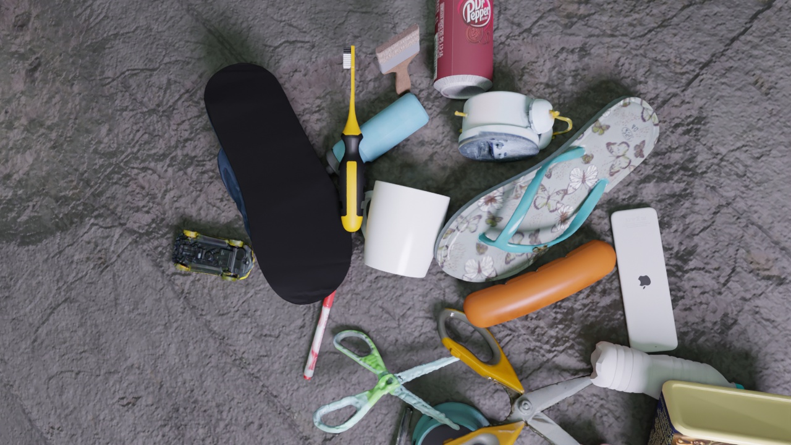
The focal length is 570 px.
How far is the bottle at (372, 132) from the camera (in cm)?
63.5
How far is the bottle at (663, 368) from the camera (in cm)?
55.3
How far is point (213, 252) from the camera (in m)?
0.648
